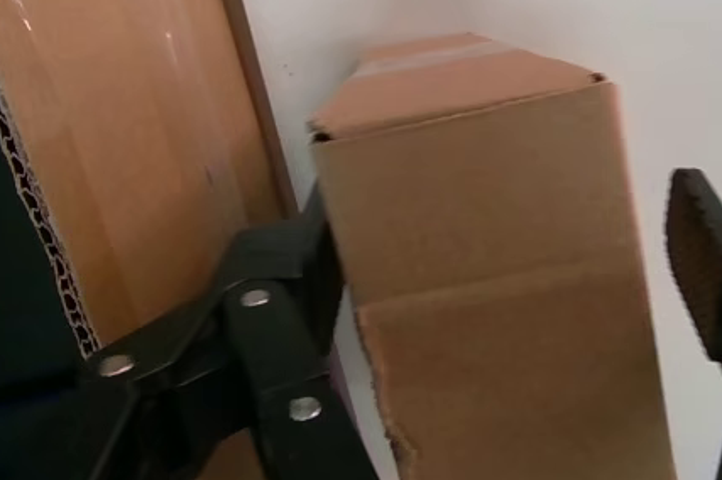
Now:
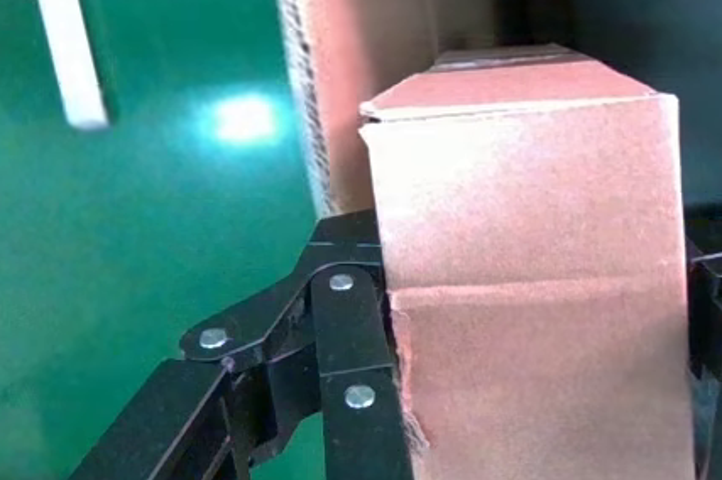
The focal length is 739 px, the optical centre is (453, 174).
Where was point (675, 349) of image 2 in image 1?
moved
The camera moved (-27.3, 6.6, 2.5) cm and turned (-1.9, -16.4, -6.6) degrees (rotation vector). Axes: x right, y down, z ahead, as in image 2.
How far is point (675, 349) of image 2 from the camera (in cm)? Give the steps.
Match in image 1: it moved, so can't triangulate
Estimated depth ≈ 12.9 cm
